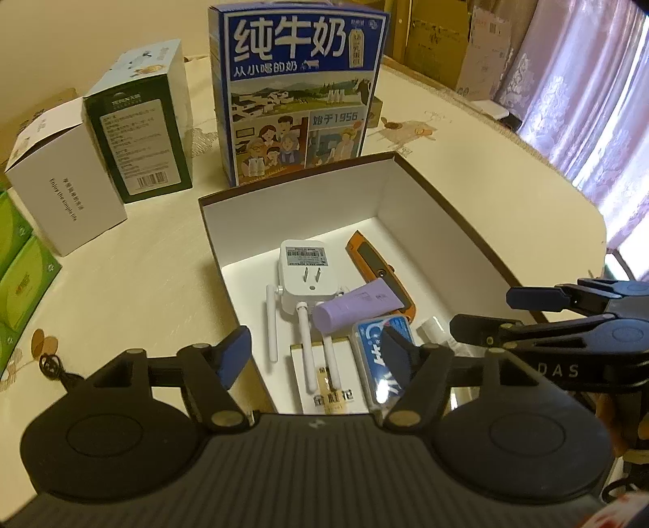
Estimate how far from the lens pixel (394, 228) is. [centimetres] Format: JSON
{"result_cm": 41.6}
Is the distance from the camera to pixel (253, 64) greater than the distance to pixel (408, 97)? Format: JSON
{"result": false}
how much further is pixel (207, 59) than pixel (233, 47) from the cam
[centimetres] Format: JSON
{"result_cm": 58.8}
